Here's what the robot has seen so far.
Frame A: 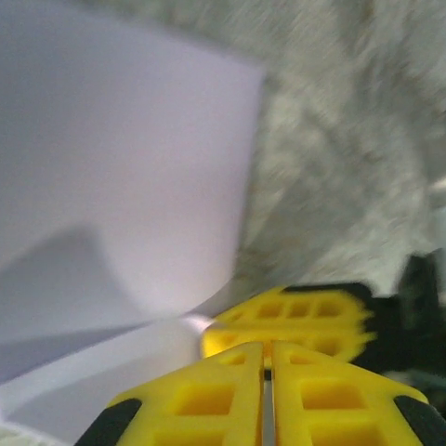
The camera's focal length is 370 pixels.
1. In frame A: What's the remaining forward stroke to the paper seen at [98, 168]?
3.7 cm forward.
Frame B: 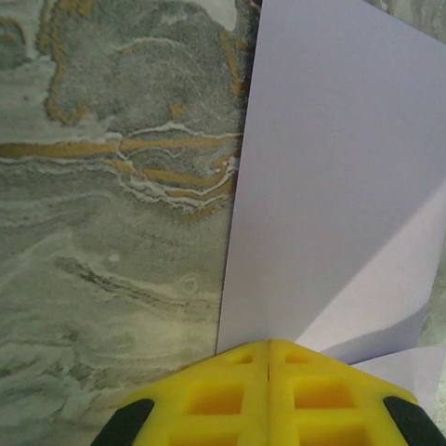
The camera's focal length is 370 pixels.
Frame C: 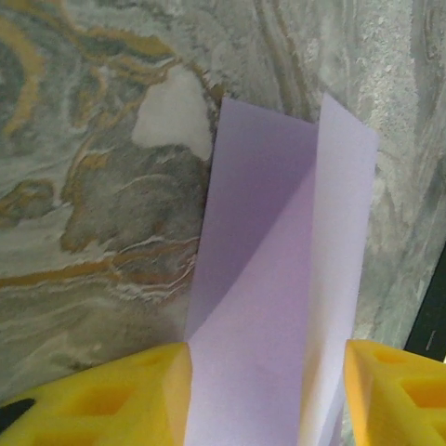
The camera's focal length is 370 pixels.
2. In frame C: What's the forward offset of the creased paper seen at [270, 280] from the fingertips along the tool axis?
The creased paper seen at [270, 280]: 0.8 cm.
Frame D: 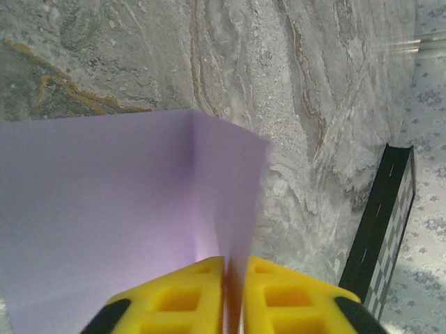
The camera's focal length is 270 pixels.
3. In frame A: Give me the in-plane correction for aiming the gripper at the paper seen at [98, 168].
5.1 cm to the left and 3.9 cm up in the tool frame.
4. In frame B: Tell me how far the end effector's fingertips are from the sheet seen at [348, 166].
roughly 5.6 cm
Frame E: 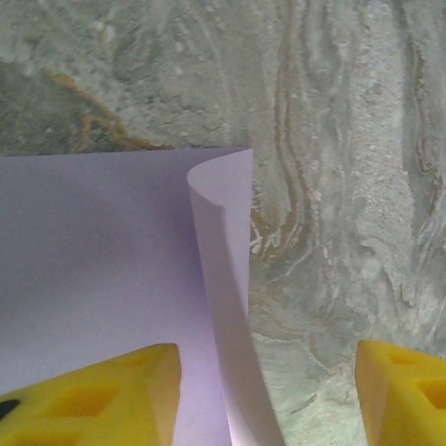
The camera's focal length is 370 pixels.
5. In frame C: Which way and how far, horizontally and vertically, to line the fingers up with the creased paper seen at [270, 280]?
Needs 0.1 cm to the right and 1.9 cm up to point at the creased paper seen at [270, 280].
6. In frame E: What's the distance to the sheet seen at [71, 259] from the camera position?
Maybe 10.3 cm.
